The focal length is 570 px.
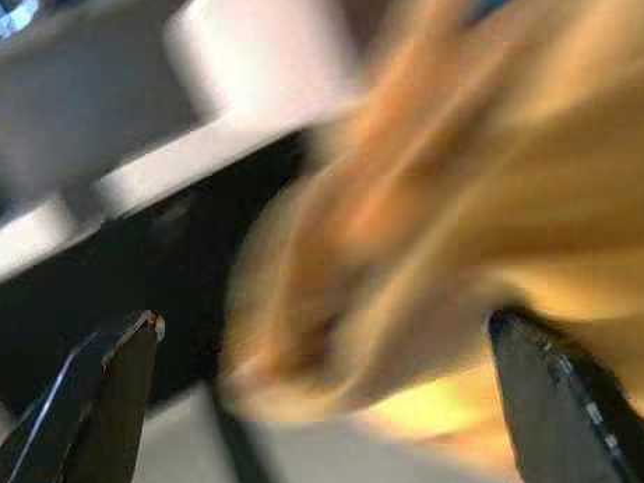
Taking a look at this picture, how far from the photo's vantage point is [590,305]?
0.313 feet

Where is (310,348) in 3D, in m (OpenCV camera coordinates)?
(-0.002, 0.021, 0.113)

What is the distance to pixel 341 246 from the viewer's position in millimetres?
114

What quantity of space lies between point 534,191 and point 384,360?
0.128 ft

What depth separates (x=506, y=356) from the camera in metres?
0.101

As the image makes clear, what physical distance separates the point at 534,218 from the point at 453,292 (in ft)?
0.060

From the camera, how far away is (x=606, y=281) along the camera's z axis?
96 millimetres

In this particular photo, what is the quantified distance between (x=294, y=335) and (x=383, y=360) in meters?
0.021

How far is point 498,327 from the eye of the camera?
10.3 cm

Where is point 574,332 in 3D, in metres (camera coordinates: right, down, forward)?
(0.041, 0.015, 0.096)

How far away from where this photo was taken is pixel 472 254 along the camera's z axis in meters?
0.100

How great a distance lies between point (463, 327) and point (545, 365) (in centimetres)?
1.8

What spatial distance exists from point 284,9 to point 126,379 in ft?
2.987

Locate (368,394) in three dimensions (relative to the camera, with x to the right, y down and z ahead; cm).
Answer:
(0.8, 2.9, 10.7)

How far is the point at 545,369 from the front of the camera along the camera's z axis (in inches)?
3.50

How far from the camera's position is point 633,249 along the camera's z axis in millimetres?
95

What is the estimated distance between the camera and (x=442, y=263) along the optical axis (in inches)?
3.97
